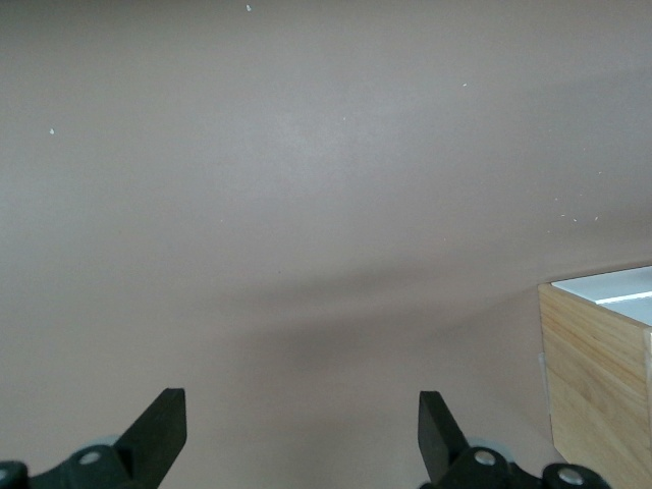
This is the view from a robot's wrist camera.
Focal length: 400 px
Along the gripper's axis, how far is the box at column 602, row 367 ahead of the jaws?
(A) 15.4 cm
(B) 27.2 cm
Answer: (B)
Would you say the box at column 602, row 367 is left or right of the gripper?
(A) left
(B) right
Answer: (B)
